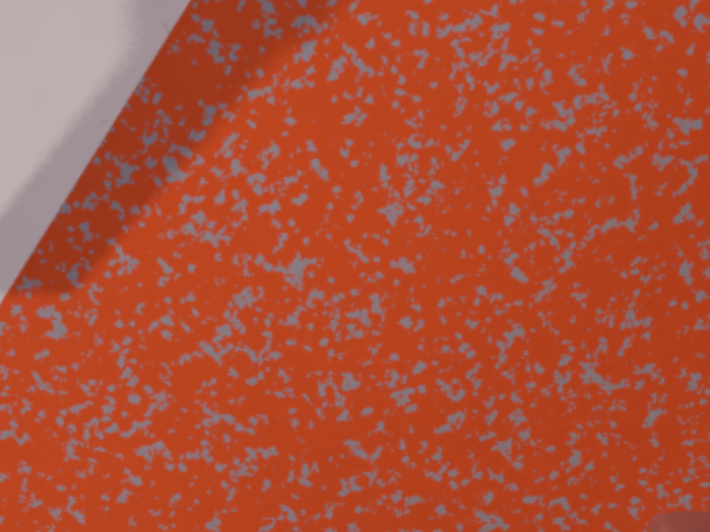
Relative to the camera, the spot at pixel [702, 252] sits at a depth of 15.5cm.
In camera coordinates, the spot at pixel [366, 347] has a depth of 15.4cm.
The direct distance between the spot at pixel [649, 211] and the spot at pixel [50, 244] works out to 8.7cm.
